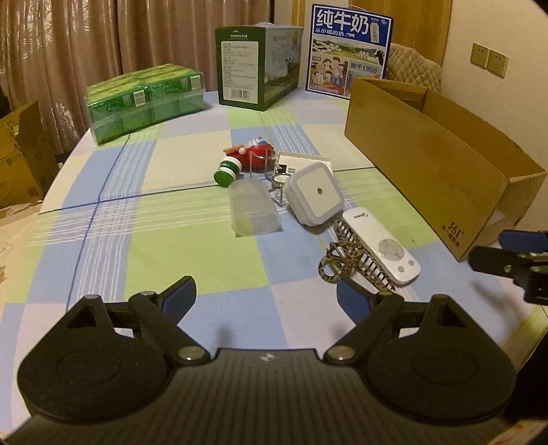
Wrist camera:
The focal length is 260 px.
Operator: How far do you reckon the point at (317, 77) is from the checked tablecloth located at (171, 223)?
Robot: 61.0cm
Operator: How far do you reckon the point at (316, 338) is from the point at (285, 404)?
Robot: 17.3cm
Operator: How far do you reckon the point at (443, 200) is from the point at (196, 187)?
Robot: 33.5cm
Operator: How far do you reckon the point at (122, 95) is from the point at (208, 202)?
Robot: 31.9cm
